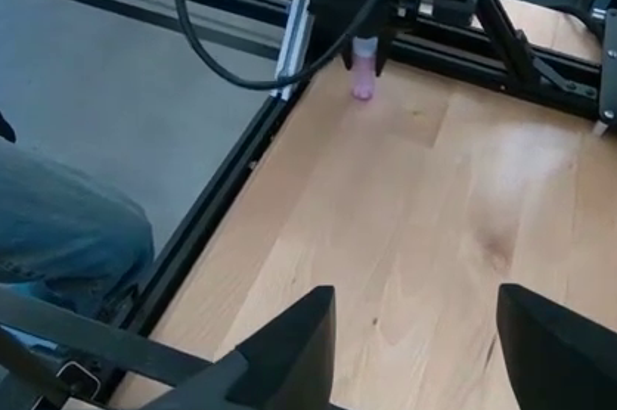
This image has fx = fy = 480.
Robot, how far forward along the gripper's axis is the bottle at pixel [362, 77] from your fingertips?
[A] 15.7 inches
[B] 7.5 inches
A
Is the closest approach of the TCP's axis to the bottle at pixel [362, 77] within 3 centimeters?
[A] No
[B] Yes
A
